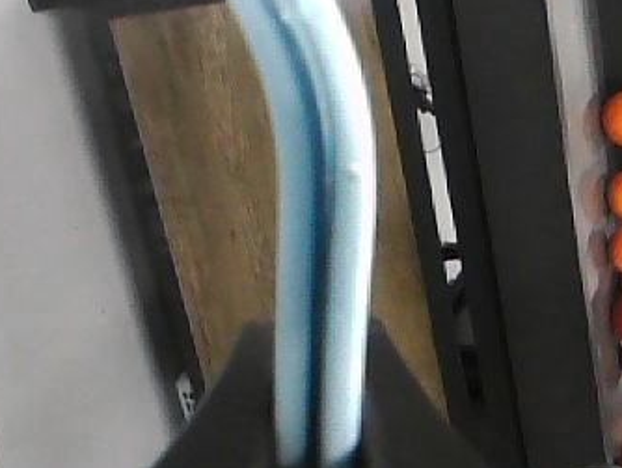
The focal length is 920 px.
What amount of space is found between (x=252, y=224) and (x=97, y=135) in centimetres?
31.8

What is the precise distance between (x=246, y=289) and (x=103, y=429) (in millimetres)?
326

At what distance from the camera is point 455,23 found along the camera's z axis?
103.6 centimetres

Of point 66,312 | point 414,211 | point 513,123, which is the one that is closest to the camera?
point 513,123

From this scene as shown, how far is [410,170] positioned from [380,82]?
0.12 meters

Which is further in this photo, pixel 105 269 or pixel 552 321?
pixel 105 269

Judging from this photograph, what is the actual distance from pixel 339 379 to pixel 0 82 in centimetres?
127.7

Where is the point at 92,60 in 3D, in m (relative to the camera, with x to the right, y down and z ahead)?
(-0.347, -0.274, 1.438)

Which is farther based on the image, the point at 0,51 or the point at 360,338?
the point at 0,51

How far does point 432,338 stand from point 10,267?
0.59 meters

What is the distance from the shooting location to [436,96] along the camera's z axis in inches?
42.68

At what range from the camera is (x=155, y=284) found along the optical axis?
5.153 feet

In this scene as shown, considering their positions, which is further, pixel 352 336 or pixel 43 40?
pixel 43 40

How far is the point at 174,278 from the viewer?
4.695 ft

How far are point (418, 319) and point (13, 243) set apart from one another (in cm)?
57.2

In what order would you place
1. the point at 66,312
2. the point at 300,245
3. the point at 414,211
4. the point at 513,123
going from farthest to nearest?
1. the point at 66,312
2. the point at 414,211
3. the point at 513,123
4. the point at 300,245

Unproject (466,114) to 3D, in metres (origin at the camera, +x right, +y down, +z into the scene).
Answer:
(0.181, -0.139, 1.064)

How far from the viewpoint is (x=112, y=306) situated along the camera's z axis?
4.852 feet

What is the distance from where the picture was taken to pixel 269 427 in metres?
0.09

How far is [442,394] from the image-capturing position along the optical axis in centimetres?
127.7

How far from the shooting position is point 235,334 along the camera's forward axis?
1416 millimetres

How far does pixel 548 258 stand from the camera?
1055 millimetres

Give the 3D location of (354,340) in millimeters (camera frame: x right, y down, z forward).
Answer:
(4, 11, 96)
